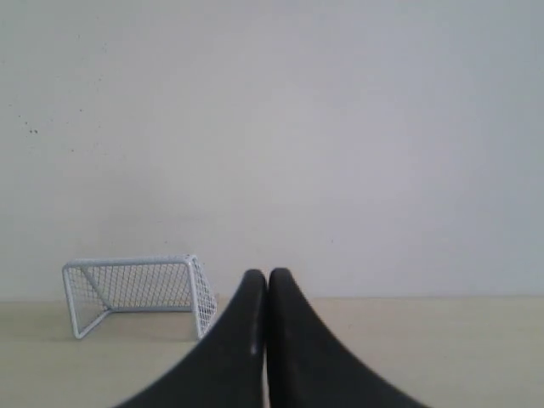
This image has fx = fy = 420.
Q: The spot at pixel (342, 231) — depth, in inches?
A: 27.2 in.
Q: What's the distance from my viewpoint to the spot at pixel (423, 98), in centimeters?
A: 61.5 cm.
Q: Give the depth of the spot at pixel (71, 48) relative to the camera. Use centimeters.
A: 67.2 cm.
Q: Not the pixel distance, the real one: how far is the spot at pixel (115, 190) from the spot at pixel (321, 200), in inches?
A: 14.0 in.
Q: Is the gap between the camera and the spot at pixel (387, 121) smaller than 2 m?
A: Yes.
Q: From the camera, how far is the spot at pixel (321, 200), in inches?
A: 26.8 in.
